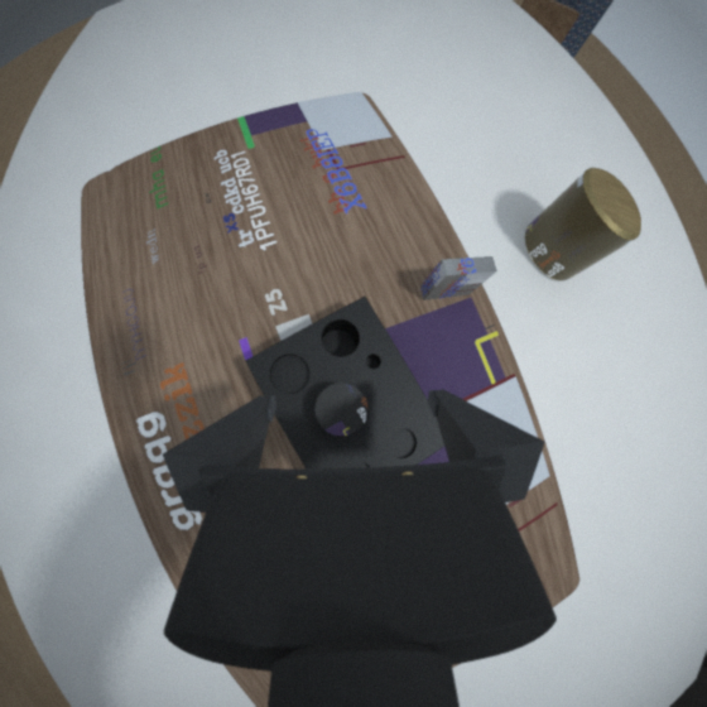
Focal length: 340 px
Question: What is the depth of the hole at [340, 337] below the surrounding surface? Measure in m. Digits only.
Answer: 0.030

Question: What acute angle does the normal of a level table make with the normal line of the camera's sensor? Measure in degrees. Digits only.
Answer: 12

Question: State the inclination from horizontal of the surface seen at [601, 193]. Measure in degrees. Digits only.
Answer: 1

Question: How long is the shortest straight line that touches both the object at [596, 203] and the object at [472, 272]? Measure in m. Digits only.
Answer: 0.086

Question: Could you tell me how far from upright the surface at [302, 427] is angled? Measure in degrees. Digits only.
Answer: 90

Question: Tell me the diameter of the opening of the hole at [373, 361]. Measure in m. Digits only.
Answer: 0.011

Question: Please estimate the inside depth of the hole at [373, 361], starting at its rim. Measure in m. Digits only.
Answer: 0.014

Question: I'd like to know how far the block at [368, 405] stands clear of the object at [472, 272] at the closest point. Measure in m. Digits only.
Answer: 0.055

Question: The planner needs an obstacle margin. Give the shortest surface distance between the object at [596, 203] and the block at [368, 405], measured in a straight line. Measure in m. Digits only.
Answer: 0.187

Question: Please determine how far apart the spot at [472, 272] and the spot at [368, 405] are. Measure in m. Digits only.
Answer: 0.124

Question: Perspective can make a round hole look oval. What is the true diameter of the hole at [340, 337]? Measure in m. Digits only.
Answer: 0.027

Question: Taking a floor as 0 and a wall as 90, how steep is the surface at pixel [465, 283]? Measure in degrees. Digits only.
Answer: 90

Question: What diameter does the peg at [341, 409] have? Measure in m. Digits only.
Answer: 0.033

